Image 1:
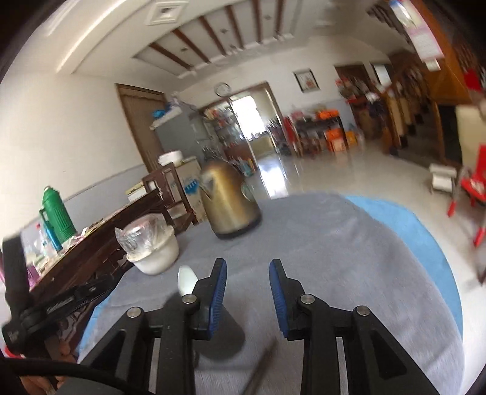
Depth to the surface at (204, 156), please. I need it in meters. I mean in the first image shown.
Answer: about 2.65 metres
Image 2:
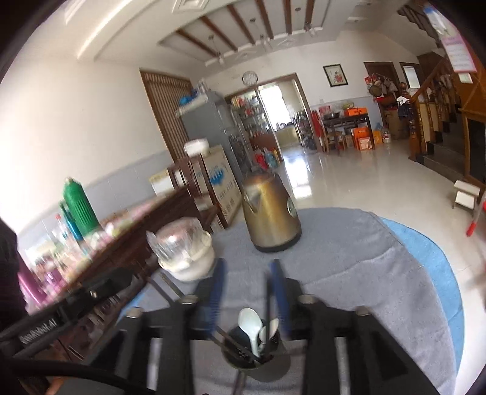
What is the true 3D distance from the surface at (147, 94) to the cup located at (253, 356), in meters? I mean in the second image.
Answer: about 2.84 metres
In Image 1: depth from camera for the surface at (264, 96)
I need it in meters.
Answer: about 3.76 metres
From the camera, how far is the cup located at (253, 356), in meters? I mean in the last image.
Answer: about 0.18 metres
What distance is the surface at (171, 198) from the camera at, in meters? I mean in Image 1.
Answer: about 1.56 metres
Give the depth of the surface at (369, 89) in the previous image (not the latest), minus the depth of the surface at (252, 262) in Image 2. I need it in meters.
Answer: 2.65 metres
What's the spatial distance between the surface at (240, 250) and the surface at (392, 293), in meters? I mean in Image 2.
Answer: about 0.44 metres
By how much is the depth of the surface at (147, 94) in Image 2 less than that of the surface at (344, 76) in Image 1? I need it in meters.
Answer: 1.18 metres
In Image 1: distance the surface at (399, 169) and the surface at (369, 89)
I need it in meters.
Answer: about 3.30 metres
